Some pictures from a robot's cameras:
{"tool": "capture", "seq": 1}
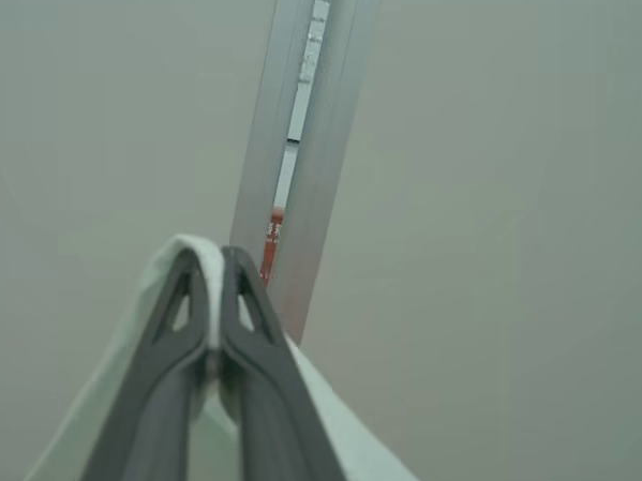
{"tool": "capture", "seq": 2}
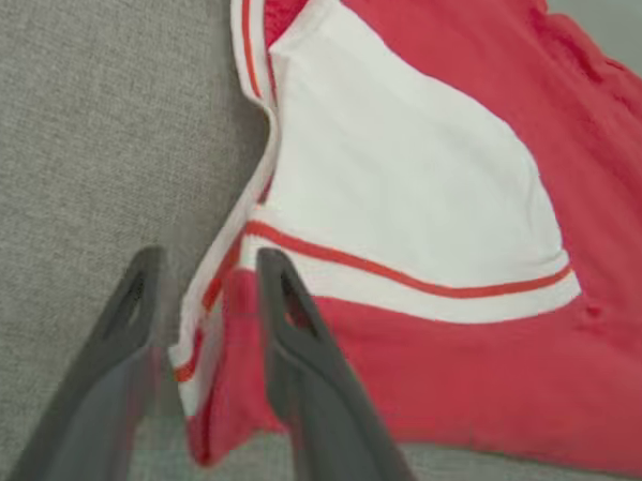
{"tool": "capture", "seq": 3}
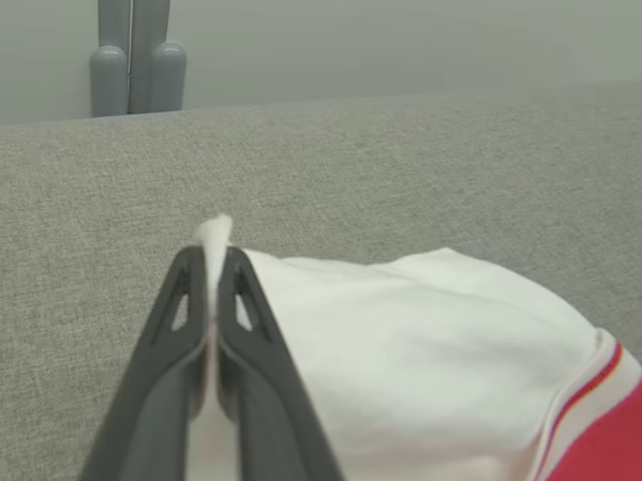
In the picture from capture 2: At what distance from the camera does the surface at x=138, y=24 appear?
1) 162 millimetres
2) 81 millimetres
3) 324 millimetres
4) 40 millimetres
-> 1
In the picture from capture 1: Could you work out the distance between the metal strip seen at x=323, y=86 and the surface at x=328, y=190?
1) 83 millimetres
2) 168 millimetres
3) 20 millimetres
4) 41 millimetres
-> 1
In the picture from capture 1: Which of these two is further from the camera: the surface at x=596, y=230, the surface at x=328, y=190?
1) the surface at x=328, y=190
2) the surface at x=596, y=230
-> 2
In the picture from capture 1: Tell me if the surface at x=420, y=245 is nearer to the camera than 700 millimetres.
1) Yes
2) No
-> 1
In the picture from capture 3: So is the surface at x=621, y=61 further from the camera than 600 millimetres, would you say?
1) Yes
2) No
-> 1
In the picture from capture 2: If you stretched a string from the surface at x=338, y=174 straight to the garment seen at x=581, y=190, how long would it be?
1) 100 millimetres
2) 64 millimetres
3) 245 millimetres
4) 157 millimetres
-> 4
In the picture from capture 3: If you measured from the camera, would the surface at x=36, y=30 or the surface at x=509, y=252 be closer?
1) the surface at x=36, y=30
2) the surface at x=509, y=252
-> 2
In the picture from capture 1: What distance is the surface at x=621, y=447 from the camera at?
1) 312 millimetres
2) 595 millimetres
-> 2
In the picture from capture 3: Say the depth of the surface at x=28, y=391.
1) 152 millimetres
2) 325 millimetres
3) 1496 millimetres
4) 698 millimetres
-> 1
